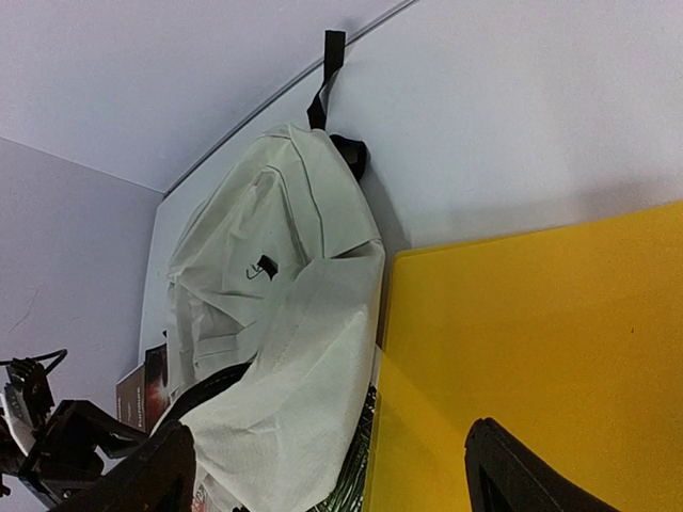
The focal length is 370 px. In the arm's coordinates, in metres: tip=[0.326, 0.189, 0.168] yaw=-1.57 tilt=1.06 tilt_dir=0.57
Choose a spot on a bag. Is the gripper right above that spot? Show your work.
Bag: at (279, 258)
Going straight down, the gripper lands at: (499, 405)
Error right in the picture ~ -0.206 m
Error up in the picture ~ 0.142 m
Picture right, in the arm's axes = (cos(yaw), sin(yaw)) = (cos(-1.57), sin(-1.57)) = (0.001, -1.000)
Picture up, in the arm's axes = (-sin(yaw), cos(yaw)) = (1.000, 0.001)
Move = error right * picture right + error up * picture up = -0.206 * (0.001, -1.000) + 0.142 * (1.000, 0.001) = (0.142, 0.206) m
Goal = tip + move = (0.326, 0.189) + (0.142, 0.206) = (0.468, 0.395) m
Distance to move = sqrt(0.142**2 + 0.206**2) = 0.250 m
Lined up (within 0.02 m)? 0.250 >= 0.02, so no
